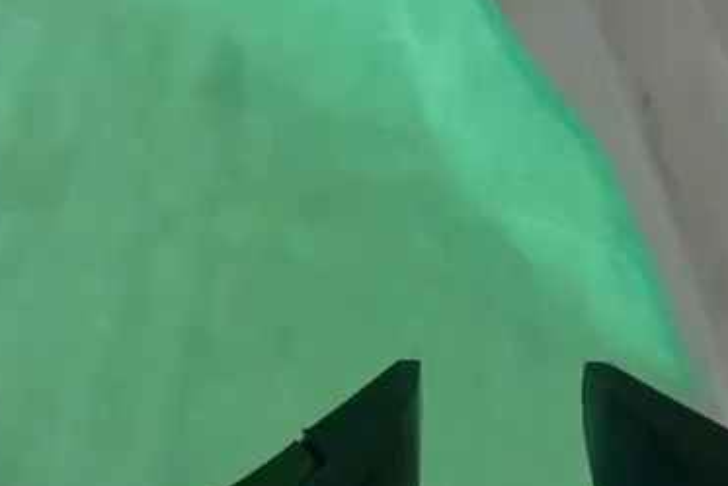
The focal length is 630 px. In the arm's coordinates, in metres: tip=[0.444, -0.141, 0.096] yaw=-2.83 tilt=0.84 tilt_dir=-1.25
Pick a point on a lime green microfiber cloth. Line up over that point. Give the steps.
Lime green microfiber cloth: pixel (215, 176)
Spot straight below the gripper: (486, 476)
Offset right in the image ≈ -0.092 m
Offset up in the image ≈ 0.102 m
Image right, in the arm's axes = (cos(yaw), sin(yaw)) = (cos(-2.83), sin(-2.83)) = (-0.952, -0.307)
Image up, in the arm's axes = (-sin(yaw), cos(yaw)) = (0.307, -0.952)
Move = offset right · image right + offset up · image up = -0.092 · (-0.952, -0.307) + 0.102 · (0.307, -0.952) = (0.119, -0.069) m
New position = tip + move = (0.444, -0.141) + (0.119, -0.069) = (0.563, -0.210) m
Distance to move = √(0.119² + (-0.069)²) = 0.138 m
Lined up already (within 0.02 m)? 0.138 ≥ 0.02, so no
